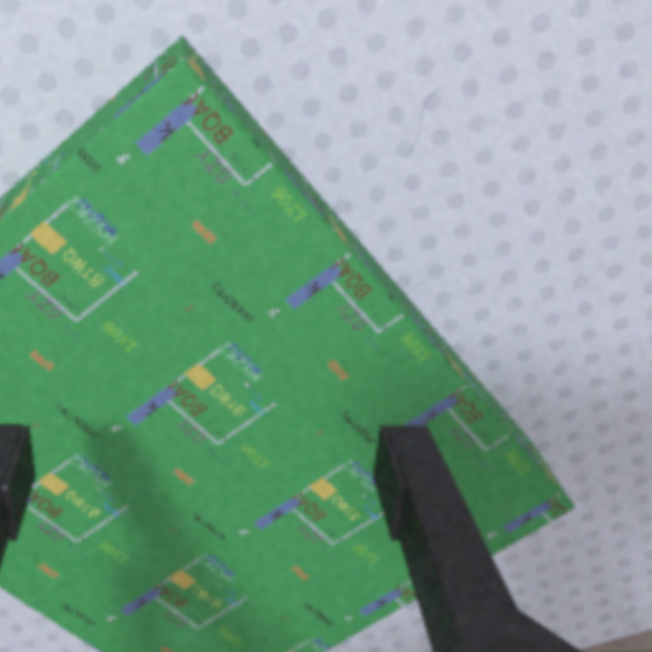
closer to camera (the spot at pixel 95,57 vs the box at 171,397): the spot at pixel 95,57
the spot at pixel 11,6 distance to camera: 13.7 cm
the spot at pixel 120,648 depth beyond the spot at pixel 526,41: 5.1 cm
